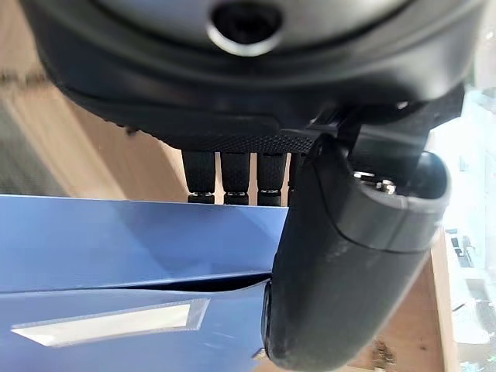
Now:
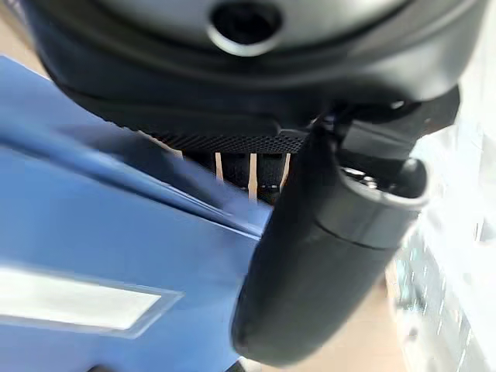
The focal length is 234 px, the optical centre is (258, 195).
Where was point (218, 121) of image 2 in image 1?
on the gripper
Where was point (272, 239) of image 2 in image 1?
on the gripper
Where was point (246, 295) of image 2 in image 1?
on the gripper
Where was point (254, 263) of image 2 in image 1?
on the gripper
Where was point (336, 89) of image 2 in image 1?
on the gripper
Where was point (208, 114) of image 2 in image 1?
on the gripper
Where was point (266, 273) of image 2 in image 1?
on the gripper
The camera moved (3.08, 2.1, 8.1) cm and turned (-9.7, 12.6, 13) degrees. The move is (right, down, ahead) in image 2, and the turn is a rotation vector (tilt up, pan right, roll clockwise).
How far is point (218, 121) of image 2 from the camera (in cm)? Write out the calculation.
In image 1: it moves with the camera, so can't triangulate
Estimated depth ≈ 6.3 cm
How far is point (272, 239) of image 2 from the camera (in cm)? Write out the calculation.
In image 1: it moves with the camera, so can't triangulate
Estimated depth ≈ 7.3 cm
